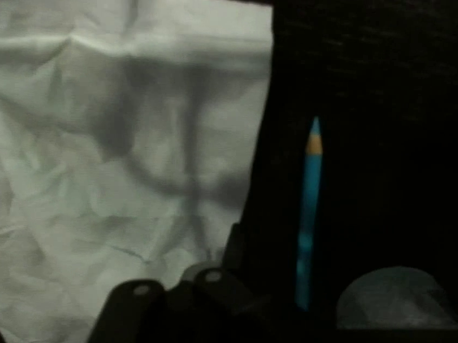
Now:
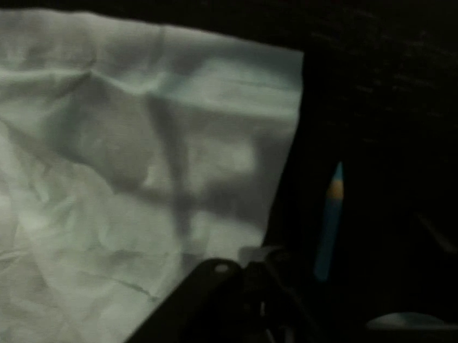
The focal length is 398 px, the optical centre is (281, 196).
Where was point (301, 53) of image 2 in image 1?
[270, 8]
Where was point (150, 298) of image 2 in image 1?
[144, 262]
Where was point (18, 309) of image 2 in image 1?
[19, 284]
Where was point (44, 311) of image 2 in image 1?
[44, 285]
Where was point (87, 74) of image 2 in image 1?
[68, 39]
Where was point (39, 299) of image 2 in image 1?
[38, 273]
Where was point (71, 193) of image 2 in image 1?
[61, 161]
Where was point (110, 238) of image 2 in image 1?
[101, 205]
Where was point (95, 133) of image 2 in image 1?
[80, 99]
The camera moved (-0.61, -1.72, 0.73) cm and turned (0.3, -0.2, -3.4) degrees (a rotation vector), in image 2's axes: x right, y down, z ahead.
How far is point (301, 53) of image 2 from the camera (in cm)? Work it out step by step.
In image 1: (270, 8)
Lens distortion: small
Without the rotation = (270, 8) rotated by (-0.3, 0.2, 3.4) degrees = (282, 10)
Parallax in y = 10 - 53 = -43 px
Pixels from centre = 10 - 196 = -186 px
Depth = (focal length × move down - pixels from centre × move ahead) / parallax = (398 × (-1.72) - (-186) × 0.73) / (-43) = (-684.56 - (-135.78)) / (-43) = -548.78 / (-43) = 12.8 cm
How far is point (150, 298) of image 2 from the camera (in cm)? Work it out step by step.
In image 1: (144, 262)
Lens distortion: small
Without the rotation = (144, 262) rotated by (-0.3, 0.2, 3.4) degrees = (142, 256)
Parallax in y = 256 - 298 = -42 px
Pixels from centre = 256 - 196 = 60 px
Depth = (focal length × move down - pixels from centre × move ahead) / parallax = (398 × (-1.72) - 60 × 0.73) / (-42) = (-684.56 - 43.8) / (-42) = -728.36 / (-42) = 17.3 cm
